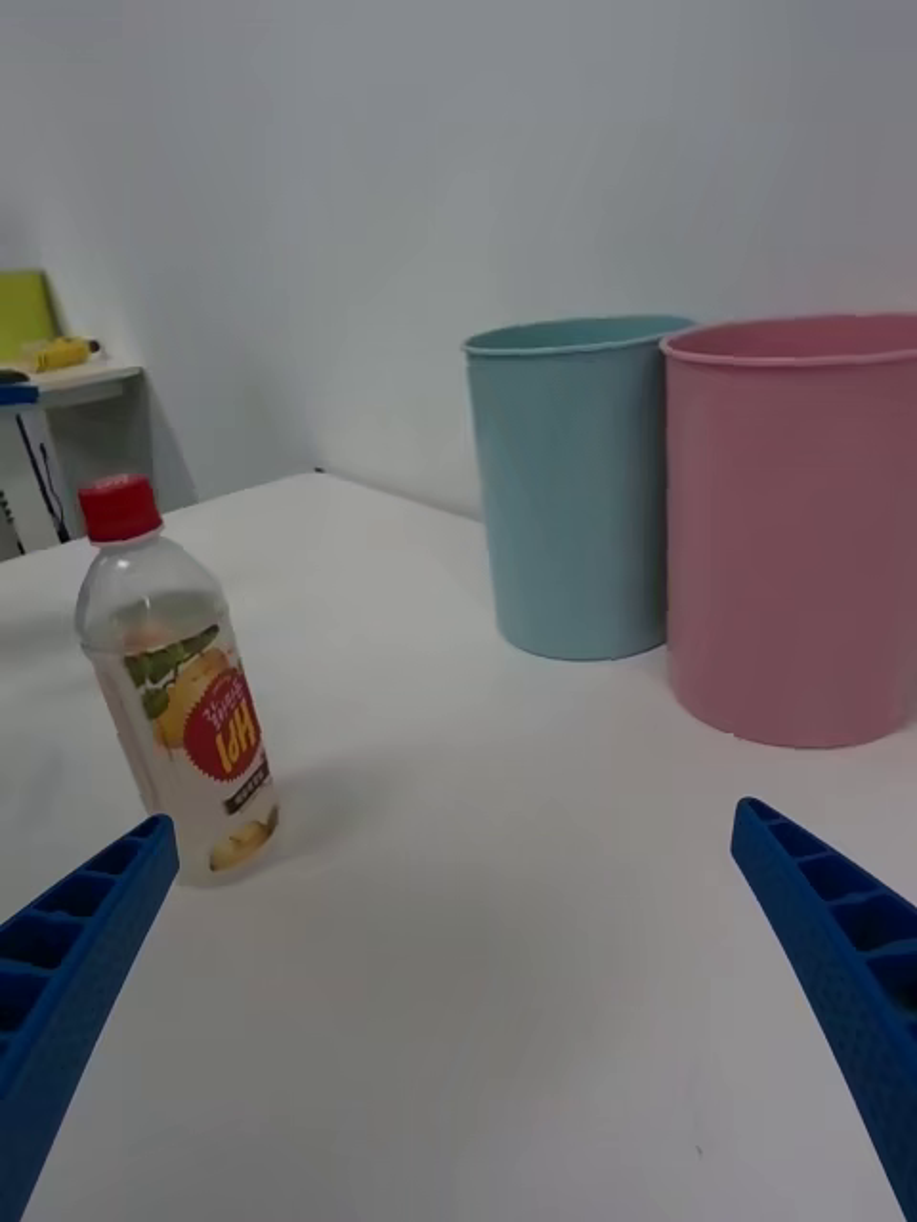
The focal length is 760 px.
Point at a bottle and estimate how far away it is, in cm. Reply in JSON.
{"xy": [176, 686], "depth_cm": 33.6}
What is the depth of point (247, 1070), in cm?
29.5
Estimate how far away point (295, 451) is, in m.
1.172
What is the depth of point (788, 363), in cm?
34.8
